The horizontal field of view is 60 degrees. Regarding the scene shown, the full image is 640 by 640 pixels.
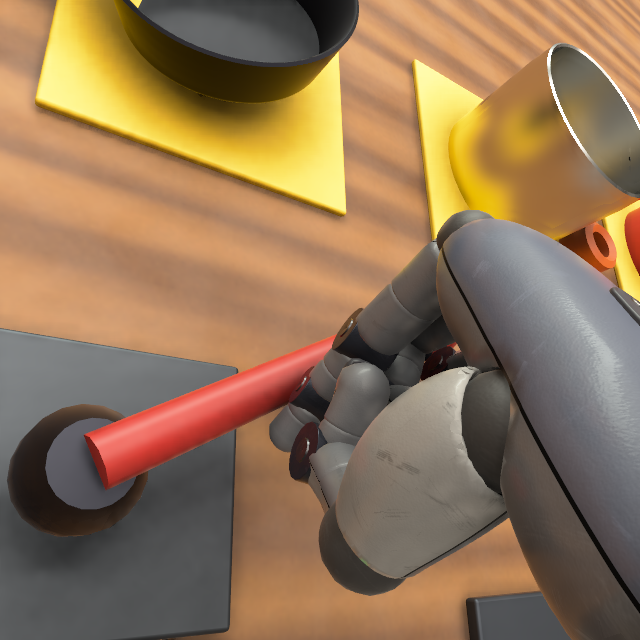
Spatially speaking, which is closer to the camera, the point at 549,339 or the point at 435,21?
the point at 549,339

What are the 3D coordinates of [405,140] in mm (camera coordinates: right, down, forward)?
(58, -122, 377)

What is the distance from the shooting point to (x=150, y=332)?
228 millimetres

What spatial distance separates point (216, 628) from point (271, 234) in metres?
0.175

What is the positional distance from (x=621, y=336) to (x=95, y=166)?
0.219 metres

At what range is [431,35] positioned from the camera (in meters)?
0.445

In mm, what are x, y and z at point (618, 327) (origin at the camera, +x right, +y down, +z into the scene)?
(49, 1, 92)

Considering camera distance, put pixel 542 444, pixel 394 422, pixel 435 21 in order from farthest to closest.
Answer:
pixel 435 21 → pixel 394 422 → pixel 542 444

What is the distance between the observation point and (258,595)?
0.716ft

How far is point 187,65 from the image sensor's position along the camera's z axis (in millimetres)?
247

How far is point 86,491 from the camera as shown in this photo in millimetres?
145

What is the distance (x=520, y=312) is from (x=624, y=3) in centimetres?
92.6

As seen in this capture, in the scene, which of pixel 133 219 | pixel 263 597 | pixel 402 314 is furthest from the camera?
pixel 133 219

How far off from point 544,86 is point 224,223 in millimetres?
213

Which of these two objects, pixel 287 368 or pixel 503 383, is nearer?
pixel 503 383

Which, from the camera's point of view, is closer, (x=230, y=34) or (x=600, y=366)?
(x=600, y=366)

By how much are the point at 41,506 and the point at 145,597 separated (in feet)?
0.214

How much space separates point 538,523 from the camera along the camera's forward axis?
0.261ft

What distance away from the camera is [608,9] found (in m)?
0.746

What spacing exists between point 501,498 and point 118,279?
181 millimetres

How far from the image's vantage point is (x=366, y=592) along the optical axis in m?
0.121

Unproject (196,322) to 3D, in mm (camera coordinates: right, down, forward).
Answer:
(-54, 1, 242)

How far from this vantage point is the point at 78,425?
0.491 ft
